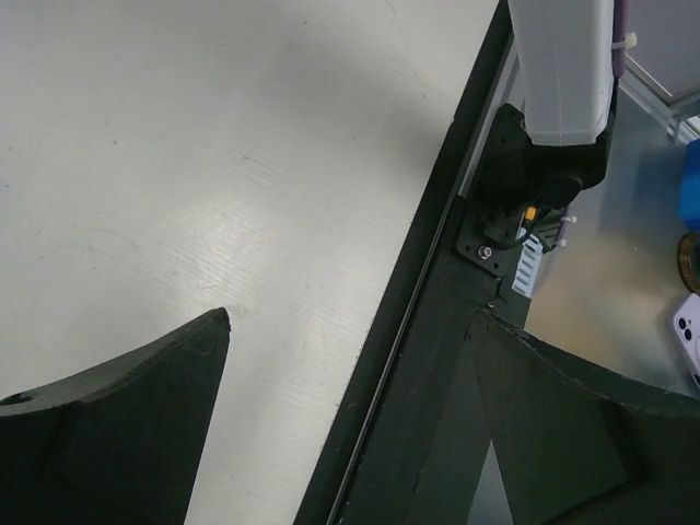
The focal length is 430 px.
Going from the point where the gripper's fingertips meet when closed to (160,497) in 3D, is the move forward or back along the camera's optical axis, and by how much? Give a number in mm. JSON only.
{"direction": "back", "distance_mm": 51}

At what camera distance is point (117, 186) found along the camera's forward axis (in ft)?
1.069

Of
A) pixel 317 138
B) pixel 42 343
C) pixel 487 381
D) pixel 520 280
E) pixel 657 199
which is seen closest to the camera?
pixel 487 381

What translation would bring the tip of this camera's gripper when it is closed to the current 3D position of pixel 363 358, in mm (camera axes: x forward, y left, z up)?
(244, -12, -64)

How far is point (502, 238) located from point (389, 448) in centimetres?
24.2

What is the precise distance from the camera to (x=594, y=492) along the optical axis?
7.3 cm

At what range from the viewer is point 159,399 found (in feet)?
0.319

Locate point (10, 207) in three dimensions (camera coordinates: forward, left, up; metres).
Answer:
(0.297, 0.240, 0.044)

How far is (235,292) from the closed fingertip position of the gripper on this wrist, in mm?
224

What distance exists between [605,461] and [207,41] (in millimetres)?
412

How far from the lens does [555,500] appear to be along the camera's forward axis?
8.7 cm

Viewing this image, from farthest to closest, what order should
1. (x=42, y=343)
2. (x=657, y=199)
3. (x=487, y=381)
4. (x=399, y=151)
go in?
(x=657, y=199) > (x=399, y=151) > (x=42, y=343) > (x=487, y=381)

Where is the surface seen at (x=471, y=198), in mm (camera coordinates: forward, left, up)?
(455, -126, 75)

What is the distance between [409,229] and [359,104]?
13.3cm

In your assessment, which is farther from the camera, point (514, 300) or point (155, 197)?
point (514, 300)

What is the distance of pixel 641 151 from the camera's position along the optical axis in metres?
0.591

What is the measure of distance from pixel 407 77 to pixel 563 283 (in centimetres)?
29.5

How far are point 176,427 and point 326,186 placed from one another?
12.34 inches

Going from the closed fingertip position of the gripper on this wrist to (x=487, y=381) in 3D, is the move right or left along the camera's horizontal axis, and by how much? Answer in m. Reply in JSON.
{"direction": "right", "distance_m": 0.042}

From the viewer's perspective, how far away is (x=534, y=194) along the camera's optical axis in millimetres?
404

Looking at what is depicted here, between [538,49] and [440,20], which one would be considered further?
[440,20]

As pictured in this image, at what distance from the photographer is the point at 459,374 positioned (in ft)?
1.392

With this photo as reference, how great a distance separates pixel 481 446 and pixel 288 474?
19.5 cm

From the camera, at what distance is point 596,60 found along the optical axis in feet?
0.883

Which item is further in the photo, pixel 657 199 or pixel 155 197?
pixel 657 199

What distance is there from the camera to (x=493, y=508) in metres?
0.424

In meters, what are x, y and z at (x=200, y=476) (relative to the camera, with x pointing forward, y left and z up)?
(0.325, 0.116, -0.158)
